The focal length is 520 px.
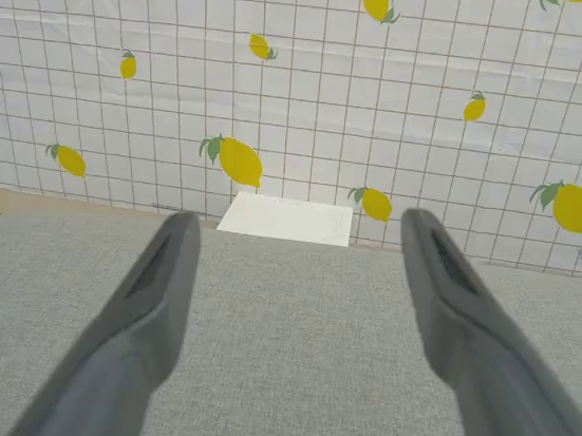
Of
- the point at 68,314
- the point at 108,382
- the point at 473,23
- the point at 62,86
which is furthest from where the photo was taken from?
the point at 62,86

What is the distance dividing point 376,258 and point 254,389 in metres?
0.177

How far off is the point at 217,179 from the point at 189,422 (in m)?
0.715

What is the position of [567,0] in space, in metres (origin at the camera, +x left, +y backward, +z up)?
(-0.395, -0.723, 0.312)

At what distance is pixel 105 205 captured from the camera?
1.012m

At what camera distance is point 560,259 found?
0.919m

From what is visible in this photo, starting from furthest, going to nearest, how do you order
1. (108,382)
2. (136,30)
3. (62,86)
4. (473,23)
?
(62,86), (136,30), (473,23), (108,382)

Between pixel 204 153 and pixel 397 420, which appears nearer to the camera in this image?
pixel 397 420

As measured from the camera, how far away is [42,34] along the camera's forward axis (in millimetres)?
858

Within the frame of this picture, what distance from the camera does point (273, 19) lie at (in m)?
0.793

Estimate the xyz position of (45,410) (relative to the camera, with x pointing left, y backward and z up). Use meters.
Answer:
(0.031, -0.065, -0.024)

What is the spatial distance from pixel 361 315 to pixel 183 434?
5.53 inches

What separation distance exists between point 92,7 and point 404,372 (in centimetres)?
78.5

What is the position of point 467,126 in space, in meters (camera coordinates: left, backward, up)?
(-0.283, -0.832, 0.150)

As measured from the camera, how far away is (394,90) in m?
0.821

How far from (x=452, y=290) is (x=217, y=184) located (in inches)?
34.89

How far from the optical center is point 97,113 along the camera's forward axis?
91.9 cm

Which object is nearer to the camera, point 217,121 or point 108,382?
point 108,382

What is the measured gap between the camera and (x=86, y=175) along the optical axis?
0.988 meters

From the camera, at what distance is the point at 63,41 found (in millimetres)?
859

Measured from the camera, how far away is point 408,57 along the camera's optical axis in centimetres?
79.3

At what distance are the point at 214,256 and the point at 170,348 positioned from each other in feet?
1.050

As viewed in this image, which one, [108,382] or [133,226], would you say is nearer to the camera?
[108,382]
